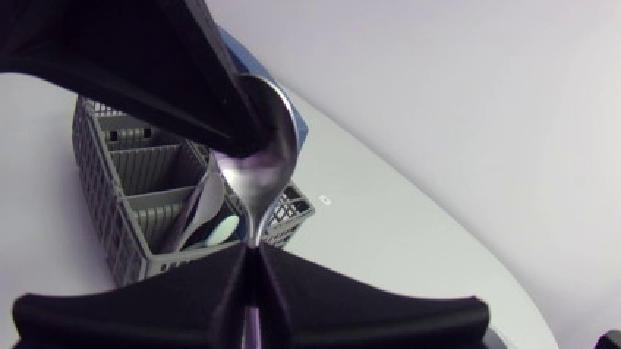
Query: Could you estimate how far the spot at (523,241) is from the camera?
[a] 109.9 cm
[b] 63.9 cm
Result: [b]
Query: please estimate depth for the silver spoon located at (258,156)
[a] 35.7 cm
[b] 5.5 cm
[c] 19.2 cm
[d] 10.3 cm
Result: [d]
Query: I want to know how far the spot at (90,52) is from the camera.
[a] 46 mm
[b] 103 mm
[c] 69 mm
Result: [c]
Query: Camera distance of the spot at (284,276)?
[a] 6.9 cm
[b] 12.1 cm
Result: [a]
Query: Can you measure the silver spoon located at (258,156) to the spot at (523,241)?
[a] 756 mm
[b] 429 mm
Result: [a]
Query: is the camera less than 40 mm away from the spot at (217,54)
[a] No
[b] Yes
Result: [a]
